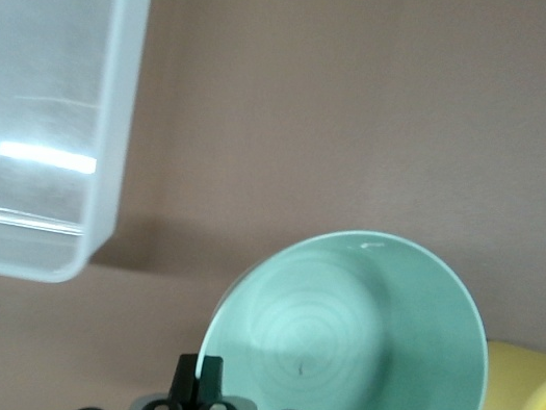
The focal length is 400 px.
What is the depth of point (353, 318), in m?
0.198
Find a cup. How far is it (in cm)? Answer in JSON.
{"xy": [354, 331], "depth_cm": 19.8}
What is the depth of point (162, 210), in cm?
27.6
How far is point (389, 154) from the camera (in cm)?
28.1
